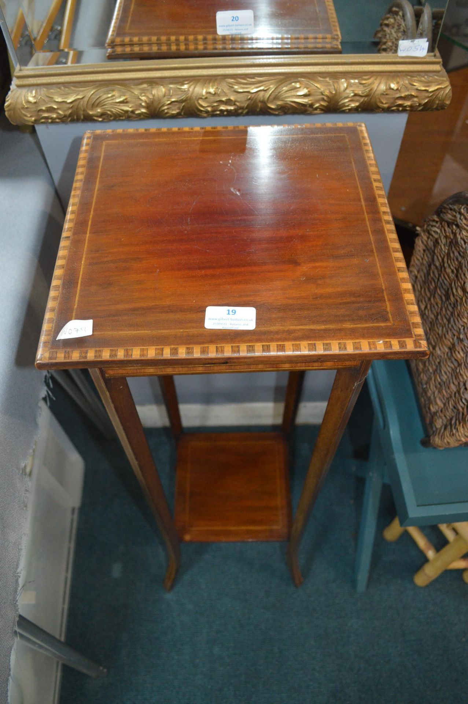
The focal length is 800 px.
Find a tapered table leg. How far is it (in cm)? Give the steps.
Location: (140, 459)
Edges: (100, 369), (172, 584)
Span in pixels = sqrt((172 - 100)^2 + (584 - 369)^2) = 227 px
Real span: about 38.4 cm
Distance from the camera = focal length * real span / span in pixels = 800 * 38.4 / 227 = 135.3 cm
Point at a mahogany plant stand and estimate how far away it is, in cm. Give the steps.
Location: (230, 257)
Edges: (227, 538), (230, 130)
Span in pixels = sqrt((230 - 227)^2 + (538 - 130)^2) = 408 px
Real span: about 63.2 cm
Distance from the camera = focal length * real span / span in pixels = 800 * 63.2 / 408 = 123.9 cm
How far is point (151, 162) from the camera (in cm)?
131.7
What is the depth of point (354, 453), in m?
1.970
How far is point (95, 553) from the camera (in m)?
1.834
